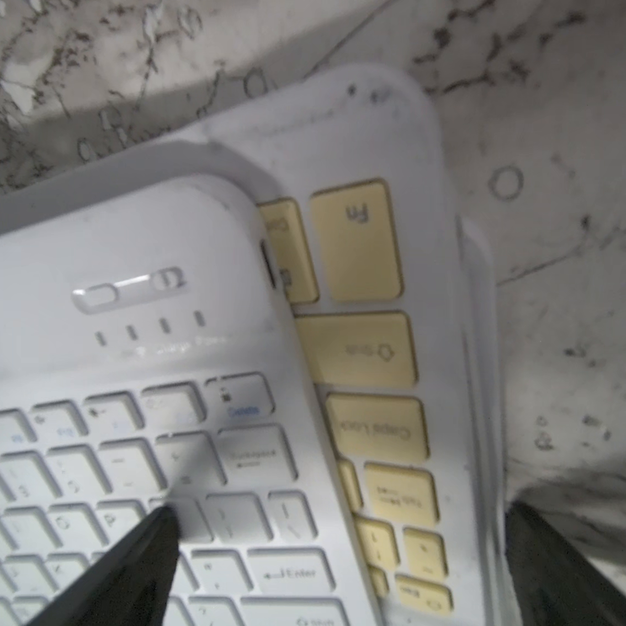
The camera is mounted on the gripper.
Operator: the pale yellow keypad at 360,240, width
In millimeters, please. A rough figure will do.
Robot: 14mm
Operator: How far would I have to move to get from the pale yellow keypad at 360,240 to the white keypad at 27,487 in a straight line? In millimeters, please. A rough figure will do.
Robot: 115mm
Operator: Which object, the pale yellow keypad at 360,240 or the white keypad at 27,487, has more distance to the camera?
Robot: The white keypad
